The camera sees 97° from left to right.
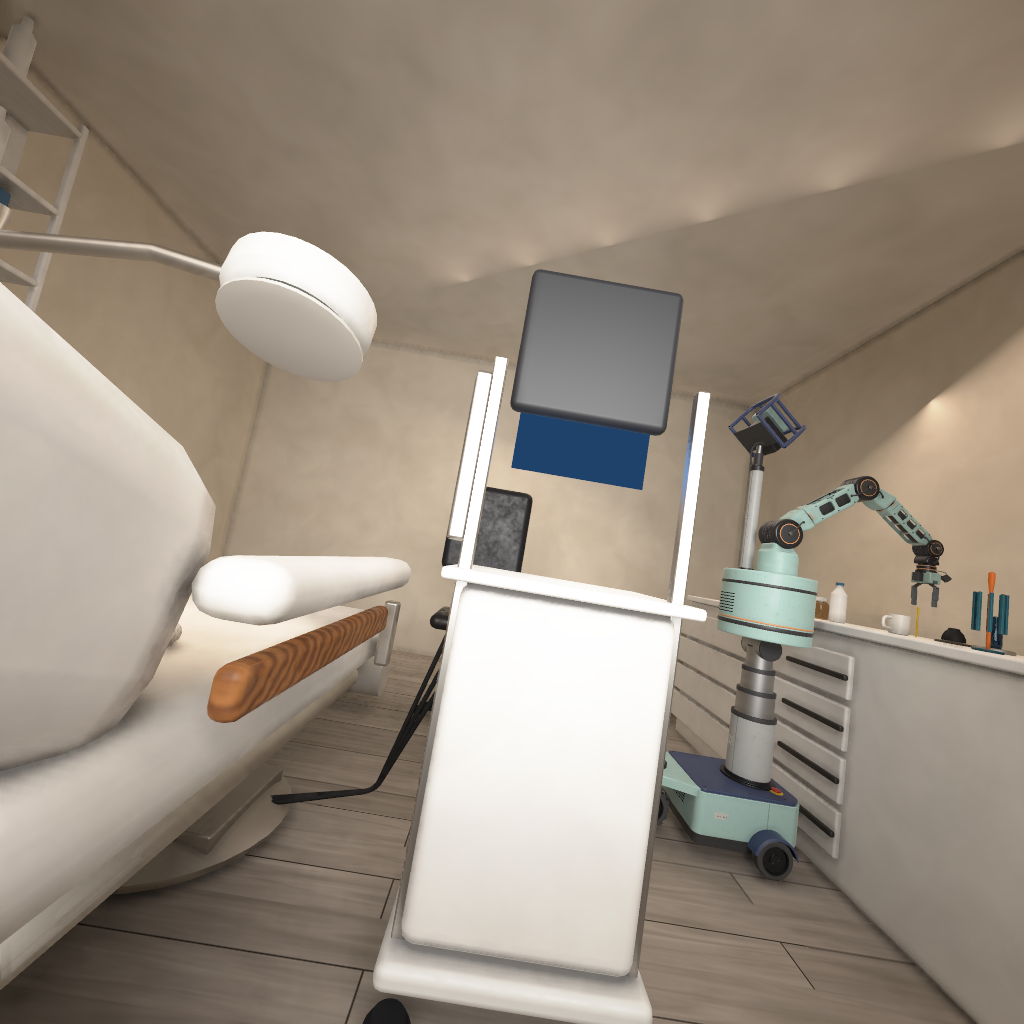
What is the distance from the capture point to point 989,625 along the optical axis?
135.9cm

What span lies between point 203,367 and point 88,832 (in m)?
3.65

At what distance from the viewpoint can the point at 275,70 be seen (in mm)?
1809

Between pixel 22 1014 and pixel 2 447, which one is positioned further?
pixel 22 1014

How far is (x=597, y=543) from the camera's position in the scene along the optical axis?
4.02 m

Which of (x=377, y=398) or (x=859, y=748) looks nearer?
(x=859, y=748)

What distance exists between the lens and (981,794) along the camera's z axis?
46.12 inches

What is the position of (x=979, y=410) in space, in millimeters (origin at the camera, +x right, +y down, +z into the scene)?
(2202, -478, 2120)

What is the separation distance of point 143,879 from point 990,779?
212.0cm

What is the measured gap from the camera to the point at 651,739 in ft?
2.96

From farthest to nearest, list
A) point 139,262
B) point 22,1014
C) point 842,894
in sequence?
point 139,262 → point 842,894 → point 22,1014

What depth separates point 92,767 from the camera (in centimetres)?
51.0

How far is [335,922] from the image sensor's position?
1.09 meters

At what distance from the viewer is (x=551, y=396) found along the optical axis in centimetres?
111.8

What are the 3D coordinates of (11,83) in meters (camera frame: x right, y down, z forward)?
(-1.892, -1.620, 1.702)

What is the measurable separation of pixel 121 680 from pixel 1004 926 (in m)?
1.90

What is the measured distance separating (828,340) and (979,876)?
9.511 feet

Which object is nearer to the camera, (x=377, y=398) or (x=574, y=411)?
(x=574, y=411)

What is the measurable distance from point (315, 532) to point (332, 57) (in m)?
3.13

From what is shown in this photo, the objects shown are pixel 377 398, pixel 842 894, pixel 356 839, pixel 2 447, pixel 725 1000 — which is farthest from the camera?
pixel 377 398

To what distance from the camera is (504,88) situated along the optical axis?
5.672 feet

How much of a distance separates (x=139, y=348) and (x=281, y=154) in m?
1.47

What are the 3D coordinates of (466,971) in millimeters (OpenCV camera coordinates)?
(-84, 848, 831)
